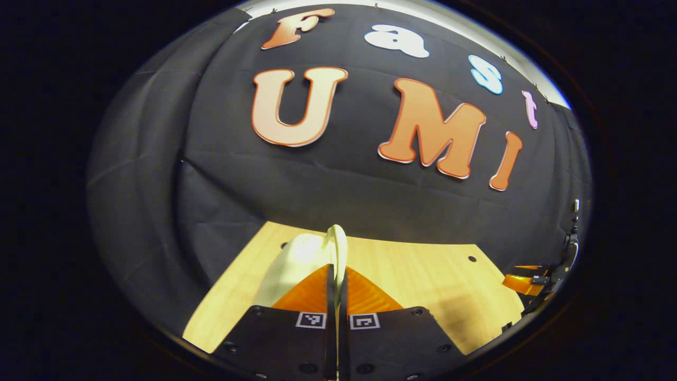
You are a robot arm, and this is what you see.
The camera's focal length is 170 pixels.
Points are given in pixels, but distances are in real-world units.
Input: Please give distance of point <430, 244> from point <393, 138>. Roughly is fine. Say it as you would aloud.
Output: sixty-seven centimetres
Input: Give the depth of point <430, 244> relative to the camera. Roughly is fine. Say it as you would aloud.
Output: seventy-nine centimetres
Input: Please tell me the depth of point <393, 138> as seen from the camera. Roughly is fine. Say it as you would aloud.
Output: fifty-three centimetres
Input: What is the depth value of point <208, 259>? Roughly is fine. Say it as you would aloud.
Output: sixty-nine centimetres
Input: Could you estimate how far point <274, 242> is from the camera? Roughly is fine. Say it as you would aloud.
Output: sixty-six centimetres
Input: How far from the camera would you say point <272, 139> is? Roughly is fine. Say it as you would aloud.
Output: fifty-five centimetres
Input: In this picture, how far from the camera is point <395, 87>? Roughly is fine. Say it as you would aloud.
Output: forty-four centimetres
Input: depth from camera for point <406, 135>
Roughly is fine. Say it as you would aloud.
Output: fifty-two centimetres
